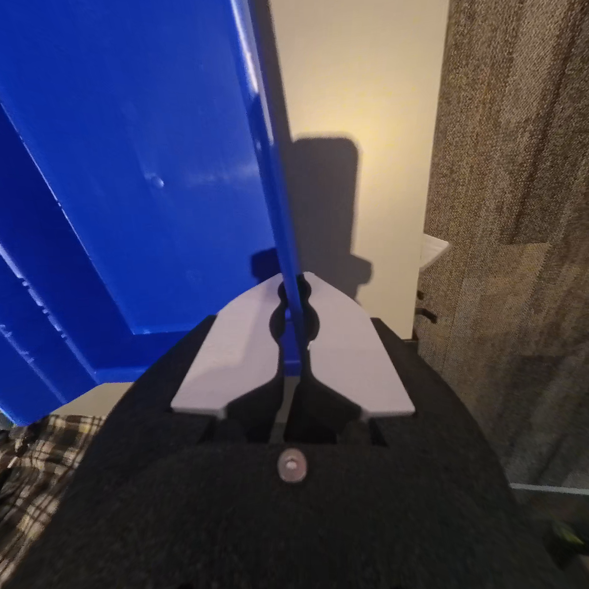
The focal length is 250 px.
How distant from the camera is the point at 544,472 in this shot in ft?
4.533

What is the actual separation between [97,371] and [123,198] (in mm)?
147

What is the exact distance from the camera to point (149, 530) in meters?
0.041

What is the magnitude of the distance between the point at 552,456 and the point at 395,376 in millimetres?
2005

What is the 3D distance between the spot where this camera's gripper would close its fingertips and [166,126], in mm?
131

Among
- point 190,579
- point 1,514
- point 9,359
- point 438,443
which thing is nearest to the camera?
point 190,579

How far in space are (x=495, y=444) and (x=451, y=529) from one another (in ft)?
5.978

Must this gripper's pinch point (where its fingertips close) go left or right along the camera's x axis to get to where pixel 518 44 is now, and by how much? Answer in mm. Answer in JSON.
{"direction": "right", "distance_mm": 573}

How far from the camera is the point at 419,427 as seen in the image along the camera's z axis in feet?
0.197

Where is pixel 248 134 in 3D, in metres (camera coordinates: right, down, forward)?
(-0.029, -0.101, 0.156)

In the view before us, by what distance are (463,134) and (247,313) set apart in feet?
3.109

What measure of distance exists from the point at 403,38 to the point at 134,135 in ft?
0.561

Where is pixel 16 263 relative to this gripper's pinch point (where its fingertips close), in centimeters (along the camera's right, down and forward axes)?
(-19.2, -1.2, 2.7)

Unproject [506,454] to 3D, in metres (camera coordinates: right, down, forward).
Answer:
(1.163, 0.876, 1.353)

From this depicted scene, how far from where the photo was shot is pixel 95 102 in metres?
0.159

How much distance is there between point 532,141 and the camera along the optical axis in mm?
717

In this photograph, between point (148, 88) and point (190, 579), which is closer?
point (190, 579)

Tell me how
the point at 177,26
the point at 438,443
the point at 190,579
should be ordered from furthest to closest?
the point at 177,26 → the point at 438,443 → the point at 190,579

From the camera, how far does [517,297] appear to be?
938 millimetres

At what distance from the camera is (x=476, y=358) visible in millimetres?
1088

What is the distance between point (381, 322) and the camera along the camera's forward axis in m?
0.094

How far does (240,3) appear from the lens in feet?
0.208

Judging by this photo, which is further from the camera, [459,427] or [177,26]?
[177,26]

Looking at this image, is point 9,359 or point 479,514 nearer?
point 479,514

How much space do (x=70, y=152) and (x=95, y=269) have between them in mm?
91

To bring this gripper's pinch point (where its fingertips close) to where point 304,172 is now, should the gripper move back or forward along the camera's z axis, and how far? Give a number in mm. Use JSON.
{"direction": "forward", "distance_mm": 25}

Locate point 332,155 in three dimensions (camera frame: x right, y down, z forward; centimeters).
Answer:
(2.5, -9.1, 16.2)
